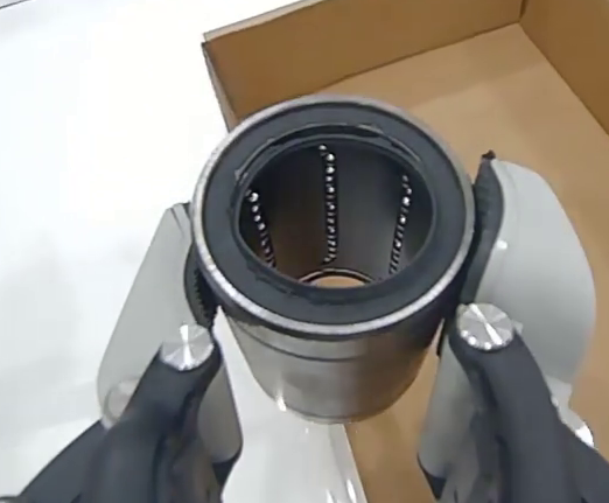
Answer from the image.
Measured point to point, the linear bearing near (328,322) and the spot at pixel (537,153) are 25.3 cm apart.
Measured point to point, the spot at pixel (247,77) and the spot at pixel (228,174) are 23.4 cm apart.
Measured point to point, the spot at pixel (527,141) and the spot at pixel (106,97) are 28.2 cm apart.
Measured point to point, the spot at pixel (48,208) and the spot at pixel (407,55) are 24.5 cm apart.
The camera sees the spot at pixel (228,174) at a depth of 11.3 cm.
From the lens, the spot at pixel (527,141) is about 31.0 cm away.
The linear bearing near (328,322) sits 9.8 cm from the camera.
